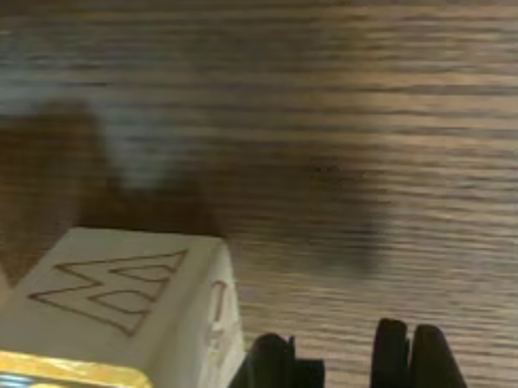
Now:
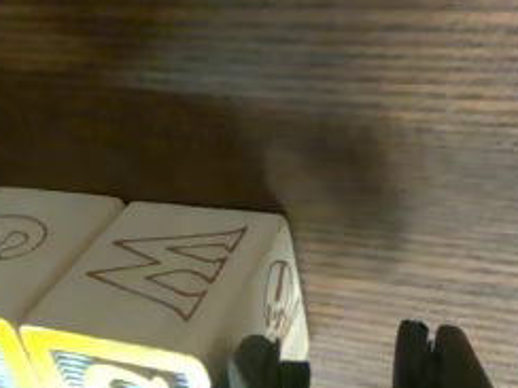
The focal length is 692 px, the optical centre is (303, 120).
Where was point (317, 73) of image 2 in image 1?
[46, 171]
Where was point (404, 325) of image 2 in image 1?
on the gripper
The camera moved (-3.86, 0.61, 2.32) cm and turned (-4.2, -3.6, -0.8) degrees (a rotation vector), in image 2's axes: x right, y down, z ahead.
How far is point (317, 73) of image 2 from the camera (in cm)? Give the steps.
Match in image 1: (46, 171)
Lens distortion: small
Corrected for the turn = (46, 171) rotated by (4.2, 3.6, 0.8) degrees = (95, 116)
Disparity in x = 95 − 317 = -222 px
Pixels from centre = 95 − 303 = -208 px
Depth = (focal length × move right − pixels from centre × move ahead) ÷ disparity = (692 × (-3.86) − (-208) × 2.32) ÷ (-222) = (-2671.12 − (-482.56)) ÷ (-222) = -2188.56 ÷ (-222) = 9.9 cm
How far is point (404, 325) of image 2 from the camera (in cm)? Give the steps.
Match in image 1: it moves with the camera, so can't triangulate
Depth by eye ≈ 9.0 cm
